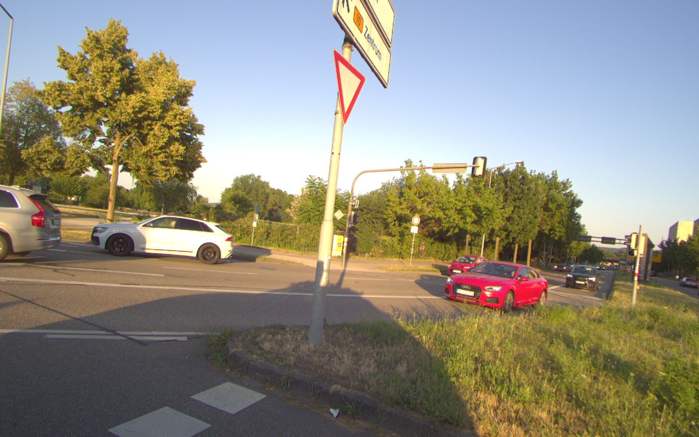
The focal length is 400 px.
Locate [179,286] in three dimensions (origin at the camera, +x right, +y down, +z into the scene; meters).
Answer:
(-3.96, 1.53, 9.06)

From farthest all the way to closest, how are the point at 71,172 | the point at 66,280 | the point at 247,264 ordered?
the point at 71,172 → the point at 247,264 → the point at 66,280

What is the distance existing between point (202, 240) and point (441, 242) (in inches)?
1324

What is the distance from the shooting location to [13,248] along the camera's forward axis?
8771 millimetres

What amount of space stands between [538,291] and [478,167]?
7.71 m

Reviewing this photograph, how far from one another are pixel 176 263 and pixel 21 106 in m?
23.8

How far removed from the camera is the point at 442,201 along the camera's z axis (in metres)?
32.9

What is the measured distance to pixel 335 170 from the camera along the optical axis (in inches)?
191

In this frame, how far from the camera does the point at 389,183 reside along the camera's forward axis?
37792 millimetres

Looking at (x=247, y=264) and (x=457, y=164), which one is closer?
(x=247, y=264)

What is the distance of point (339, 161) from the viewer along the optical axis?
190 inches

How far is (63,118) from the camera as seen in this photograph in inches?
728

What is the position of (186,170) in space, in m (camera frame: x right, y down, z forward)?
(-9.34, -2.61, 22.51)

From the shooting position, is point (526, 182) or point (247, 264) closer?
point (247, 264)

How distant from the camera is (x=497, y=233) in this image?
41769mm

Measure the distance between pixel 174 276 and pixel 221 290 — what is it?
7.96 feet

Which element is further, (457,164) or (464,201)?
(464,201)

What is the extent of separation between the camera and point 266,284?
11.6 m

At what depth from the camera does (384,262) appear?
30.5 m

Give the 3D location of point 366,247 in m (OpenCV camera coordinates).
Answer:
(1.43, 2.31, 32.68)

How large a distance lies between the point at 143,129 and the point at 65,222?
10.7m

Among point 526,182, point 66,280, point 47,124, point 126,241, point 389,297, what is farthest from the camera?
point 526,182

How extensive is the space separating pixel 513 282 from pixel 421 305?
118 inches
